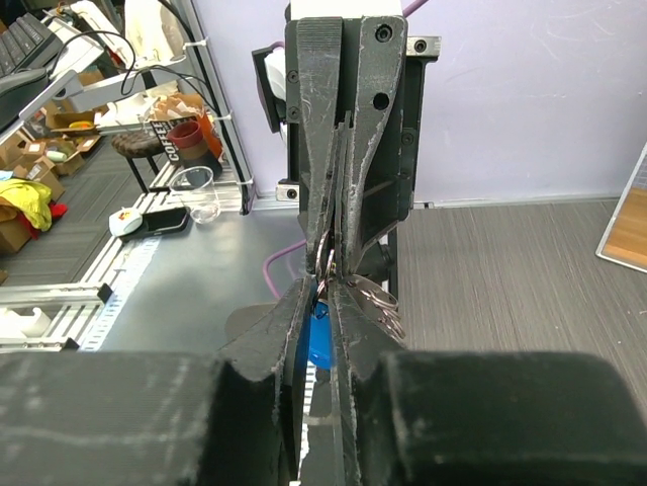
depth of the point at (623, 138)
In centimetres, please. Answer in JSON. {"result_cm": 70.3}
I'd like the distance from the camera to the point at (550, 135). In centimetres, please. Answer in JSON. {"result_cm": 71.4}
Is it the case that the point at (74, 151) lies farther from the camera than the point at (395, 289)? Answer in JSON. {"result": true}
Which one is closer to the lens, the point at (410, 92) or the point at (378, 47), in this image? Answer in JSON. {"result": "point at (378, 47)"}
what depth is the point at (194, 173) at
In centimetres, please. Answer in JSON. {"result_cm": 80.6}
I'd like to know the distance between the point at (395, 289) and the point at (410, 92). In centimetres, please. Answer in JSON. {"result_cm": 45.7}
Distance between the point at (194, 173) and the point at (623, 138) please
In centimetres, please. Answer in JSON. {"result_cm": 81.0}
